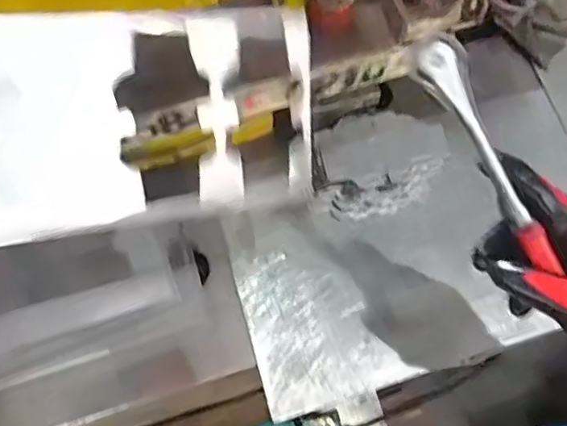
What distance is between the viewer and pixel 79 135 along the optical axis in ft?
1.099

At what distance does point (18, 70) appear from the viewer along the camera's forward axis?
0.312 m

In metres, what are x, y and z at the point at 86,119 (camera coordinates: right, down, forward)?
(-0.112, -0.053, 0.333)

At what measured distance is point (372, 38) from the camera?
1.835ft

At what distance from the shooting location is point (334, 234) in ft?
1.962

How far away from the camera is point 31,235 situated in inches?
13.18

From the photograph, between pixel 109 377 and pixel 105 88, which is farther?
pixel 109 377

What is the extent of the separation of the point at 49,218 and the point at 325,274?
1.018ft

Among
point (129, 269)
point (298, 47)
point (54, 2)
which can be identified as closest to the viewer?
point (298, 47)

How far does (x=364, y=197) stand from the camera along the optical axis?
0.593m

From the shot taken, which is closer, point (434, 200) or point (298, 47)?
point (298, 47)

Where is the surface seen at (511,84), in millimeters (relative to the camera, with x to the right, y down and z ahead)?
(279, -157, 697)

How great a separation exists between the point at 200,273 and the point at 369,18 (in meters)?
0.302

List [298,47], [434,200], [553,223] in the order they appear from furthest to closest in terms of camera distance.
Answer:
[434,200]
[298,47]
[553,223]

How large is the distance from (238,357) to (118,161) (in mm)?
278

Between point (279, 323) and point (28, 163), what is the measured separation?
0.311 m

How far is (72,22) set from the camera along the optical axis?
0.315m

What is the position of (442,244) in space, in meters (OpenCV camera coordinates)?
(0.172, 0.034, 0.617)

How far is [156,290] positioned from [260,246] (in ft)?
0.368

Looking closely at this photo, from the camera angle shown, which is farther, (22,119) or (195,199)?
(195,199)

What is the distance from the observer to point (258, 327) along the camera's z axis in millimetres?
568

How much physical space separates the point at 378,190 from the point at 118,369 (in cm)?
30.5

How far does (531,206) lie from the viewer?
0.360 meters
